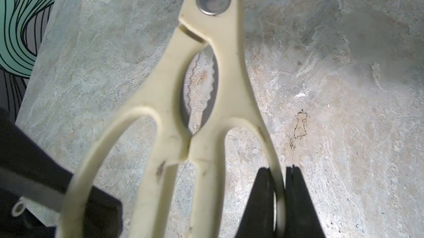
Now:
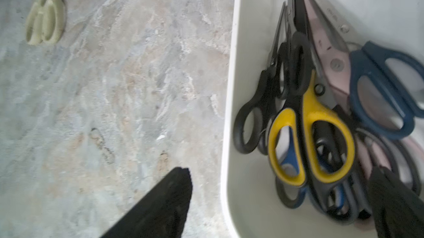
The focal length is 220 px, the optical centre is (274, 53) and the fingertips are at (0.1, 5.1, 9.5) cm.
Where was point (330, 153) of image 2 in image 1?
out of view
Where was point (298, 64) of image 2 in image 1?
out of view
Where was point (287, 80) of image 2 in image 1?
out of view
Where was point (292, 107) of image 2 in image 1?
out of view
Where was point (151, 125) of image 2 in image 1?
[289, 80]
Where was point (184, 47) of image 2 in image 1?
[341, 6]
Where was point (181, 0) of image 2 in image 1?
out of view
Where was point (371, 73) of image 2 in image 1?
out of view
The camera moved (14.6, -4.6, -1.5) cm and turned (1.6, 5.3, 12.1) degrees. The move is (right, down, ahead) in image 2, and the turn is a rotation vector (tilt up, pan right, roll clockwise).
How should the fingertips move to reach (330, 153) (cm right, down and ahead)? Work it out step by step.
Same point in image 1: out of view, so can't triangulate
Depth by eye: about 16.4 cm
Right of the camera: about 4.2 cm
Down from the camera: about 6.9 cm
From the fingertips = (right, down, depth) - fingertips = (4.2, 6.9, 16.4) - (0.1, 5.1, 9.5) = (4.1, 1.8, 6.9) cm
Between the fingers? no
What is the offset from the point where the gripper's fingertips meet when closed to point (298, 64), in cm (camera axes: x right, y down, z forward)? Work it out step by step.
Same point in image 1: out of view, so can't triangulate
Depth by eye: about 18.5 cm
Right of the camera = (x - centre x) * depth / focal length = (298 - 274) * 18.5 / 220 = 2.0 cm
Down from the camera = (y - centre y) * depth / focal length = (64 - 53) * 18.5 / 220 = 0.9 cm
From the fingertips = (right, down, depth) - fingertips = (2.0, 0.9, 18.5) - (0.1, 5.1, 9.5) = (1.9, -4.2, 9.0) cm
Between the fingers? no
